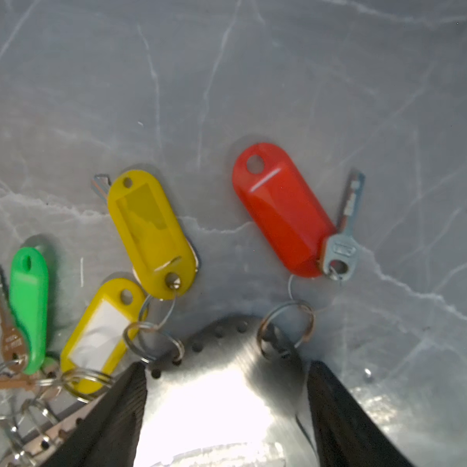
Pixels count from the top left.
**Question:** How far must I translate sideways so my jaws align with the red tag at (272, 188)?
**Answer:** Right 1.7cm.

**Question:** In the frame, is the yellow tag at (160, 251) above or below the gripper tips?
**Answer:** Above.

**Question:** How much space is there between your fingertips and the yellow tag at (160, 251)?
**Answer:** Approximately 4.8cm.

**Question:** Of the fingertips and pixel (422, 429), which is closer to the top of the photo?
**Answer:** The fingertips.

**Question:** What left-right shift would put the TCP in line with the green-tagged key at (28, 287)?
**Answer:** Left 7.9cm.

